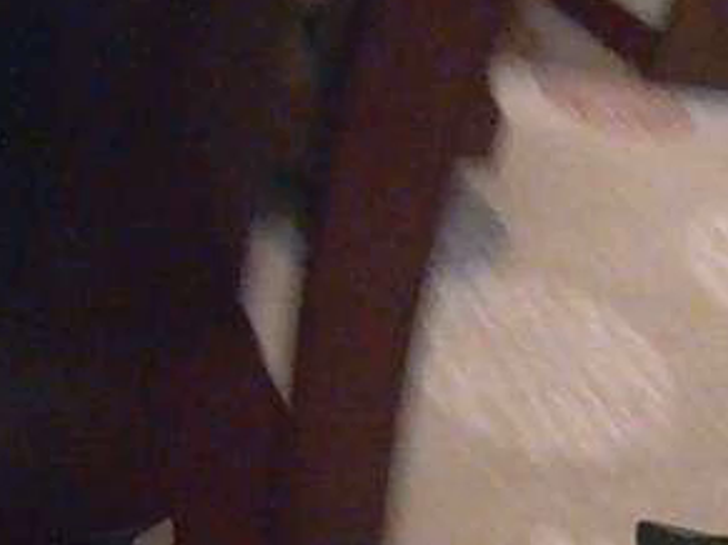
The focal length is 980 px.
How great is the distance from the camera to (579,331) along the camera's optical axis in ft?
3.845

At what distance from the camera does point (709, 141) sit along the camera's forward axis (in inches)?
68.22

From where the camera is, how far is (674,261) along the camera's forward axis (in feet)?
4.448

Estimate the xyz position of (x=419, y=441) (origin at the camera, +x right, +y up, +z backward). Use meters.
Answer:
(0.053, -0.164, -0.943)

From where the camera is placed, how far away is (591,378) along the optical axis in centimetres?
109.5

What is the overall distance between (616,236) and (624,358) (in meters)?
0.289

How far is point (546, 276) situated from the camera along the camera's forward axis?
1.256 meters

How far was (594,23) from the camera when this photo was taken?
2.091m

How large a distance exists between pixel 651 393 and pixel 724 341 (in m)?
0.178

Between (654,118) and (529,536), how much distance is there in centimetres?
108.8

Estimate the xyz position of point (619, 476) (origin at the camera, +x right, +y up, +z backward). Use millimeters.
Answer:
(255, -205, -972)

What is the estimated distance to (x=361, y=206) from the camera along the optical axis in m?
0.440

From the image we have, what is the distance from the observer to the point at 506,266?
49.57 inches

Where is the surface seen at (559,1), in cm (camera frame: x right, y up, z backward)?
(43.1, 59.9, -218.7)

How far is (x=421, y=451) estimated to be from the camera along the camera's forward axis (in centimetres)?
93.6
